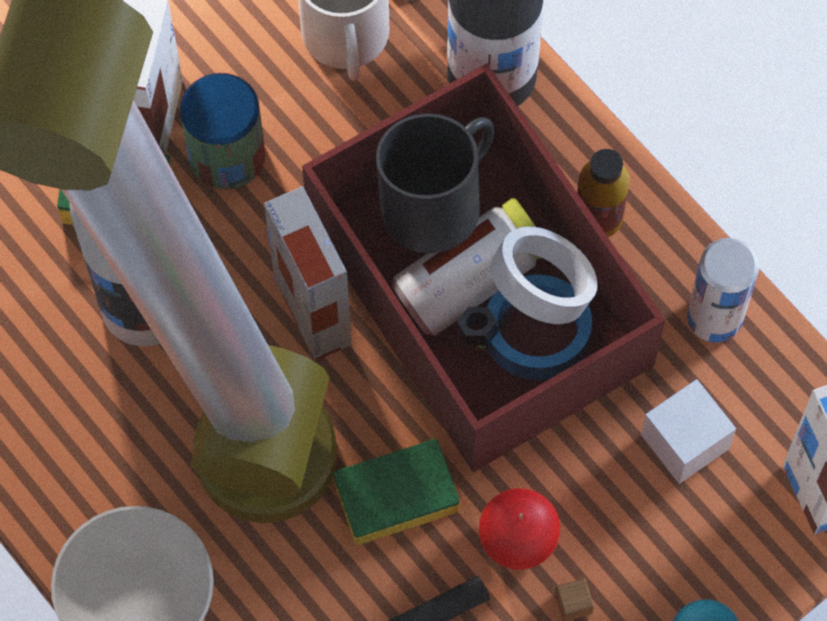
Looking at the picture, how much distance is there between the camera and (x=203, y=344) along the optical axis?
6.977ft

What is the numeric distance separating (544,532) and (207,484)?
0.310 metres

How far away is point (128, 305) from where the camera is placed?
2.416 m

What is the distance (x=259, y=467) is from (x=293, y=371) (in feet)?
0.300

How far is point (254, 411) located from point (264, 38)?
0.506 metres

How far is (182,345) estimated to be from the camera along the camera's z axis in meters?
2.124

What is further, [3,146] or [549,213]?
[549,213]

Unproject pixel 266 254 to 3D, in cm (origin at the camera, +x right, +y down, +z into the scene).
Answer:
(-14.0, -5.3, 254.6)

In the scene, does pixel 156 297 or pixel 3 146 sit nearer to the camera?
pixel 3 146

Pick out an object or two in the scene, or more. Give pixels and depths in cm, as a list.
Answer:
- jar [461, 271]: 245.0 cm

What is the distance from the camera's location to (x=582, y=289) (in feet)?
7.938

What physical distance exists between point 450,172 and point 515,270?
0.151 m

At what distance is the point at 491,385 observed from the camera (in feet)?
8.180

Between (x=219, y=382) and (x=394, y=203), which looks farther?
(x=394, y=203)

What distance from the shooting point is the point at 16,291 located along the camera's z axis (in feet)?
8.310

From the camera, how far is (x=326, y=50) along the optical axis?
2.588 m

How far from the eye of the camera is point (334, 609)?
241.9cm

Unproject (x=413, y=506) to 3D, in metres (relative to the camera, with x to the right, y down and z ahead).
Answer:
(0.000, 0.177, 2.422)
